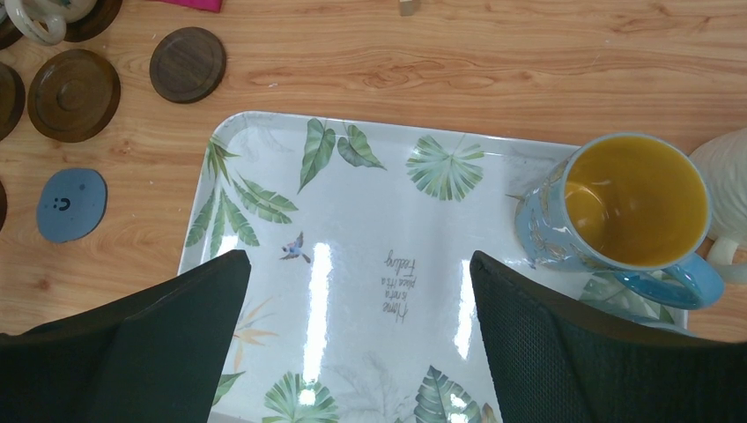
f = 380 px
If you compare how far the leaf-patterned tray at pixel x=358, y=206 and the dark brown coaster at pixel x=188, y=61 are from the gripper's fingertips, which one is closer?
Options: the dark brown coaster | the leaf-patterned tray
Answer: the leaf-patterned tray
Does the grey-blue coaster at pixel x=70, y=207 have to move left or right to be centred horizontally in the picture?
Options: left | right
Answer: right
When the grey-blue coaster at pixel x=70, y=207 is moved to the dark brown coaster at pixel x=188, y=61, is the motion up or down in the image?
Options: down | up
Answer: up
